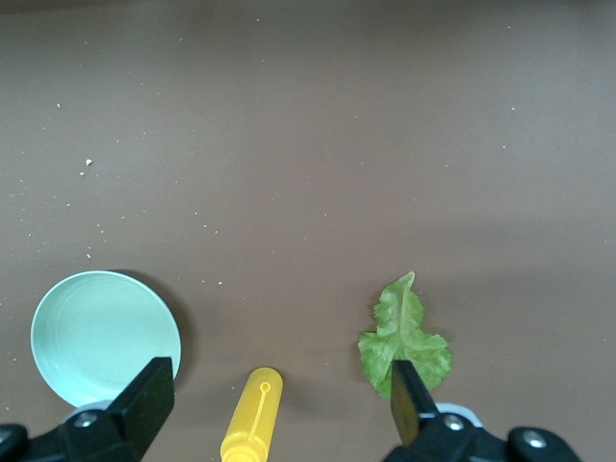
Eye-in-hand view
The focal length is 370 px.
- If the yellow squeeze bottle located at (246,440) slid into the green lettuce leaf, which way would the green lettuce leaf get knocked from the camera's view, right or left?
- right
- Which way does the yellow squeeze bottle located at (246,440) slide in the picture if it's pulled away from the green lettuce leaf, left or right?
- left
